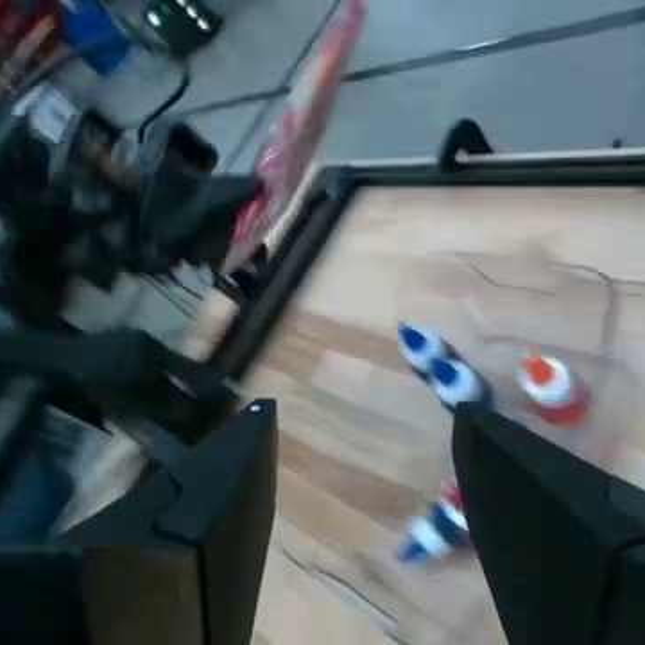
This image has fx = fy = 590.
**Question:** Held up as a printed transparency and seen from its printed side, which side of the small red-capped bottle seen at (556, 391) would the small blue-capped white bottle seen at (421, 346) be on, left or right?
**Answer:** left

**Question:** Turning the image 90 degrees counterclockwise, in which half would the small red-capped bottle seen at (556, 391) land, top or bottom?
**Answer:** top

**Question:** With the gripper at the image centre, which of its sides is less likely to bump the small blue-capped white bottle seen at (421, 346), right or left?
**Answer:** left

